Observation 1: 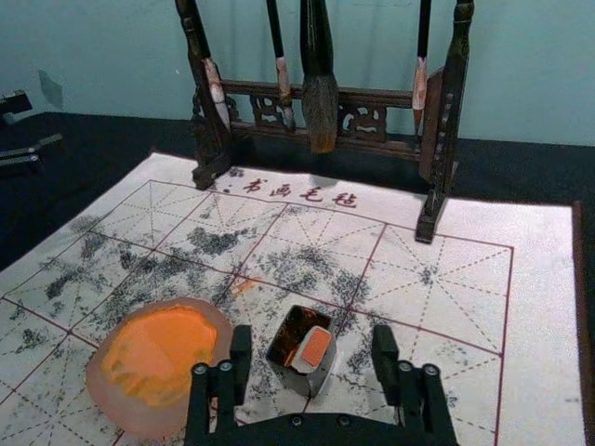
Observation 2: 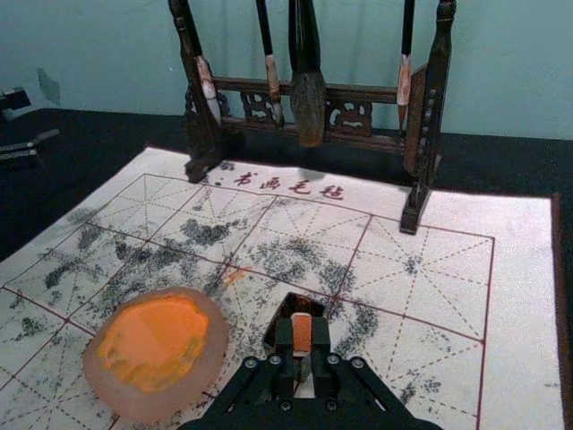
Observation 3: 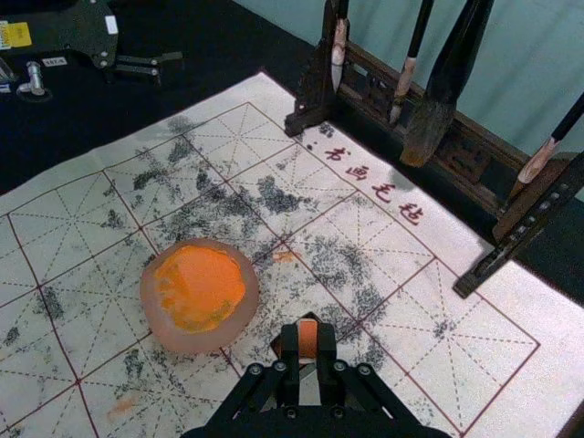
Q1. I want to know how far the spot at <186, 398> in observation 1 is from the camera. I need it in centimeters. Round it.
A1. approx. 22 centimetres

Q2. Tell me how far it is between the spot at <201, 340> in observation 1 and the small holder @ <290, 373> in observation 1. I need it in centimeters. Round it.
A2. approx. 8 centimetres

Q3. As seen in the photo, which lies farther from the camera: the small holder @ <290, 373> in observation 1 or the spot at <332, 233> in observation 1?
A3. the spot at <332, 233> in observation 1

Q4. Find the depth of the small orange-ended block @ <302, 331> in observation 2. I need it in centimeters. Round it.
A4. approx. 15 centimetres

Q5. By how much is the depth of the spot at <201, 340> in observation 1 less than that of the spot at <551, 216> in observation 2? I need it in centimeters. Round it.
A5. 4 centimetres

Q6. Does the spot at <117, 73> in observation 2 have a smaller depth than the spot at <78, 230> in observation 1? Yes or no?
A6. no

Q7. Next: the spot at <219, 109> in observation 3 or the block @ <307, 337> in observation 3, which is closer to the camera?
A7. the block @ <307, 337> in observation 3

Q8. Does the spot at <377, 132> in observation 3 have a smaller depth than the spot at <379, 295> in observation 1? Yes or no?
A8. no

